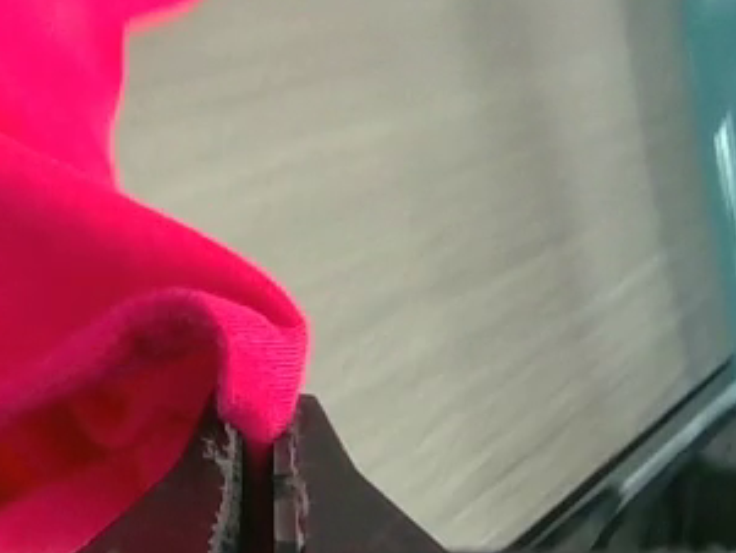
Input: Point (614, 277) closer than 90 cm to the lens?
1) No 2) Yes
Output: 2)
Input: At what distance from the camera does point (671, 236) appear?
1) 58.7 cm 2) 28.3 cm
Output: 1)
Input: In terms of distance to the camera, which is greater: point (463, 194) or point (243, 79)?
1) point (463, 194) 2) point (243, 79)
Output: 1)
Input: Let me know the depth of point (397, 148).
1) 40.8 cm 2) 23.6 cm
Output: 1)
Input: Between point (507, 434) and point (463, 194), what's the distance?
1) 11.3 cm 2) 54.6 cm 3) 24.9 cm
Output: 1)
